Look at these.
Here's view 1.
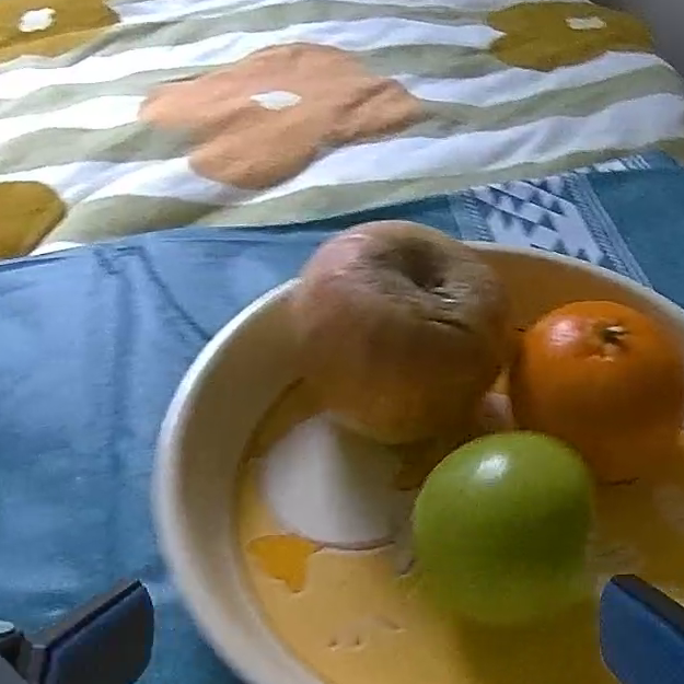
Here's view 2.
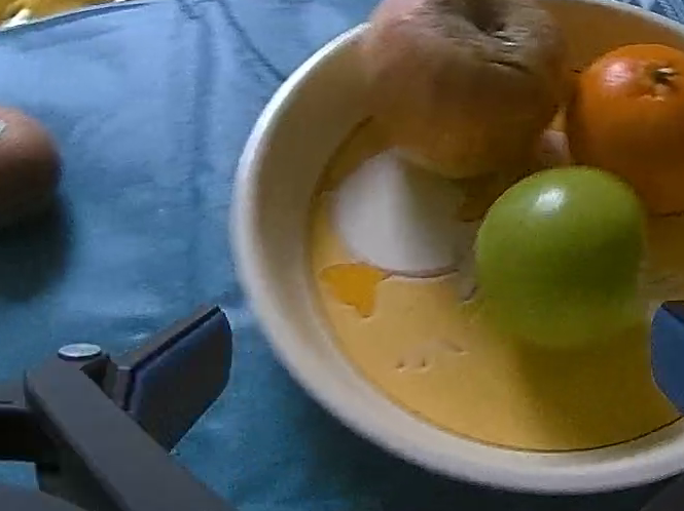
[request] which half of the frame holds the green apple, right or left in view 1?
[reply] right
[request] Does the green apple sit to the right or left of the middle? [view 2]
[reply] right
